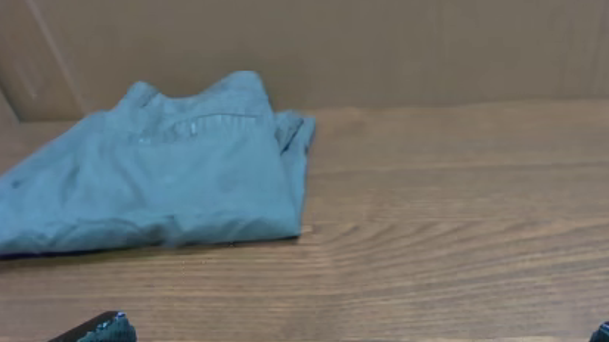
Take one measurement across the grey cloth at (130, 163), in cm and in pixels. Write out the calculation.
Physical size ≈ 27.3 cm
Endpoints: (7, 172), (305, 152)
Size in pixels = sqrt((305 - 7)^2 + (172 - 152)^2) = 299 px
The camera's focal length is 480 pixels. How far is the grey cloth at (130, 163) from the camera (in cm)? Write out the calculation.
Distance = focal length * physical size / size in pixels = 480 * 27.3 / 299 = 43.8 cm
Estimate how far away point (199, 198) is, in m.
0.396
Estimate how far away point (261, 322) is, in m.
0.320
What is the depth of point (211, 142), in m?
0.463
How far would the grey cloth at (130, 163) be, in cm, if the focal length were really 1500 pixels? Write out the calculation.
Distance = focal length * physical size / size in pixels = 1500 * 27.3 / 299 = 137.0 cm
